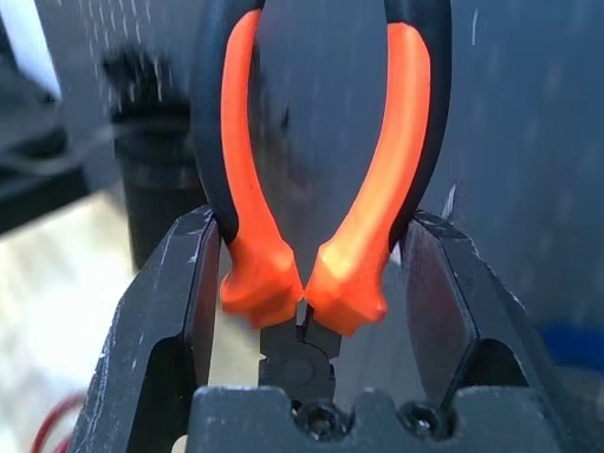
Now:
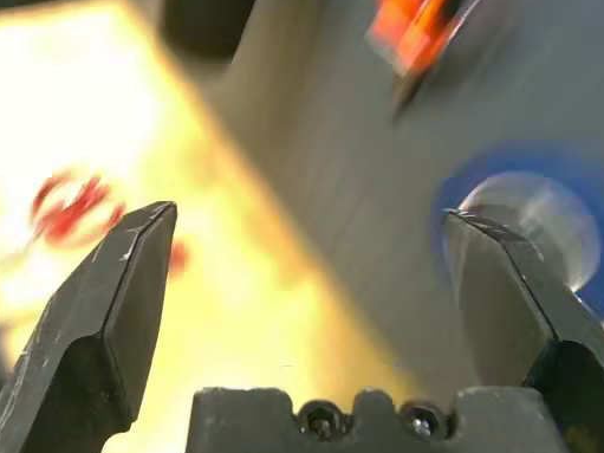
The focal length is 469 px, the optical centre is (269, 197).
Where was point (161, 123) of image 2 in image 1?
hidden
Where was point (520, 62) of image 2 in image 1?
[533, 247]
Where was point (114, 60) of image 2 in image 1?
[103, 278]
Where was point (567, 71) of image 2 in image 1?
[593, 254]
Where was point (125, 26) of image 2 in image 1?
[111, 238]
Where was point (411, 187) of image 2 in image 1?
hidden
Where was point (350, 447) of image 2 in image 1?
on the gripper
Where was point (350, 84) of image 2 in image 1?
hidden
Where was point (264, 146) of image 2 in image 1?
hidden
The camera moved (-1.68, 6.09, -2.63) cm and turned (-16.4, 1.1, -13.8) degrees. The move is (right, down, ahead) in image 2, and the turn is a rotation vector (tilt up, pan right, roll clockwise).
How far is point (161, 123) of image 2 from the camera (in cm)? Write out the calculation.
In image 1: hidden, so can't triangulate
Depth ≈ 58.7 cm
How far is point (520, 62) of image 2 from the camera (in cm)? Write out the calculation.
In image 1: (533, 247)
Lens distortion: small
With the camera's turn undone = (533, 247) rotated by (16.4, -1.1, 13.8) degrees = (516, 173)
Disparity in y = 173 − 62 = 111 px
Pixels from centre = 173 − 197 = -24 px
Depth = (focal length × move down − pixels from centre × move ahead) / disparity = (469 × 6.09 − (-24) × (-2.63)) / 111 = (2856.21 − 63.12) / 111 = 2793.09 / 111 = 25.2 cm
